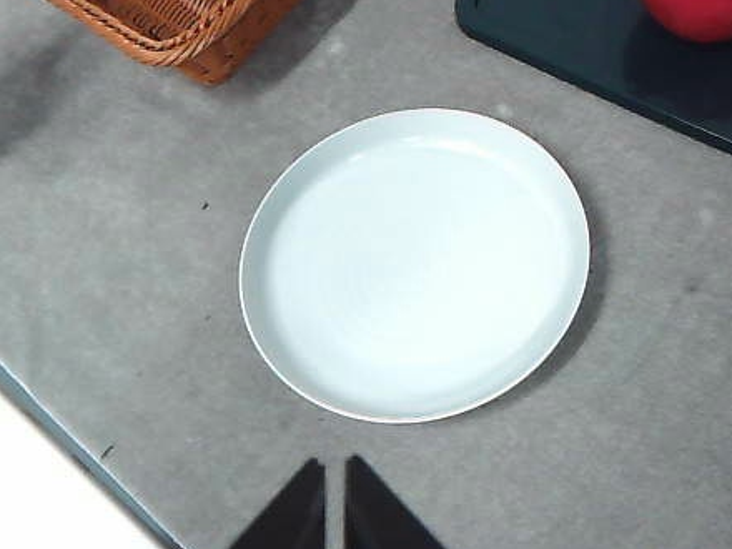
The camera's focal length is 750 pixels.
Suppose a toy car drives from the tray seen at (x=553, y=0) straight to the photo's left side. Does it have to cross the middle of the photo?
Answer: Yes.
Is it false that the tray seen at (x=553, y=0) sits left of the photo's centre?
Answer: Yes.
